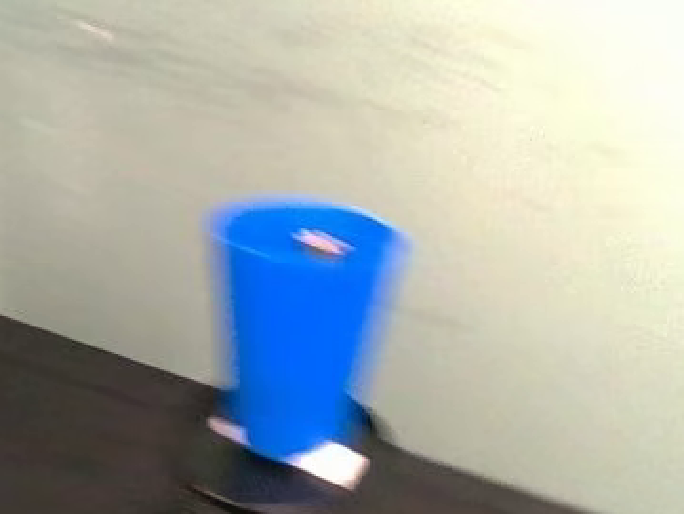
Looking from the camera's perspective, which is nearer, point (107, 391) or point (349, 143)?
point (107, 391)

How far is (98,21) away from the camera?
0.776 meters

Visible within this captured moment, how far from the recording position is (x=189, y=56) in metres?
0.752

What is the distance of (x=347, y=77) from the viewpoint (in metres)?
0.704

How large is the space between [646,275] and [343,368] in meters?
0.487

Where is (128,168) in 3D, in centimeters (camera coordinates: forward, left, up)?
(81.9, 23.6, 9.8)

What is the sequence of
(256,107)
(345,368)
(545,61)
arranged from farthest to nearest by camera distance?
(256,107) > (545,61) > (345,368)

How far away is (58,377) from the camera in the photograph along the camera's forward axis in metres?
0.480

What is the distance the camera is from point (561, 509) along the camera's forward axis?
41.9 cm

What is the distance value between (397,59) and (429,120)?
0.060 m

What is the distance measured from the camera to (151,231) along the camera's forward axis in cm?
83.5

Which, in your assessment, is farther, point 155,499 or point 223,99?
point 223,99

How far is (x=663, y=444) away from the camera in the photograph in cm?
70.9

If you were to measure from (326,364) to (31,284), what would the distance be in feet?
2.580

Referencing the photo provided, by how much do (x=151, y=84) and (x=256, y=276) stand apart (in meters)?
0.598

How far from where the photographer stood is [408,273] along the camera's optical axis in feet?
2.437

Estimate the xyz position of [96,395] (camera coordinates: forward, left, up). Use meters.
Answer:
(0.466, 0.159, -0.089)

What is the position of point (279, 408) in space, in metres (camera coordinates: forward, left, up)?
(0.255, 0.022, -0.052)

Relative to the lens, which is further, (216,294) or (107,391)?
(216,294)

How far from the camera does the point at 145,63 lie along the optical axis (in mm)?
772

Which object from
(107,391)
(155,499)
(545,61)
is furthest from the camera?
(545,61)

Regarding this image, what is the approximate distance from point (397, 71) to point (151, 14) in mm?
258

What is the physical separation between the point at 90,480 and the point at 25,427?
0.220 feet
